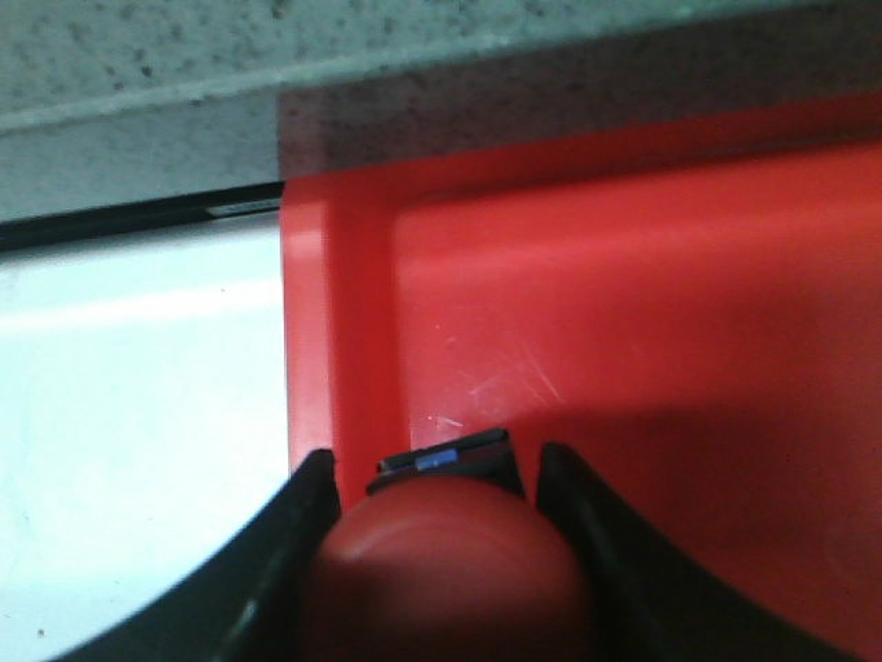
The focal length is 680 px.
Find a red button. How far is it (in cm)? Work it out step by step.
Pixel: (447, 566)
Edges: (313, 569), (579, 569)
Span in pixels = 579 - 313 = 266 px
Actual span: about 3.2 cm
Depth = focal length * actual span / span in pixels = 680 * 3.2 / 266 = 8.2 cm
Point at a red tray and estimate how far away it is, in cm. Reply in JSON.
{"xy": [620, 302], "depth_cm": 19.3}
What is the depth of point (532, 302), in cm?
19.6
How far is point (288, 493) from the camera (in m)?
0.095
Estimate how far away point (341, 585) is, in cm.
8.2
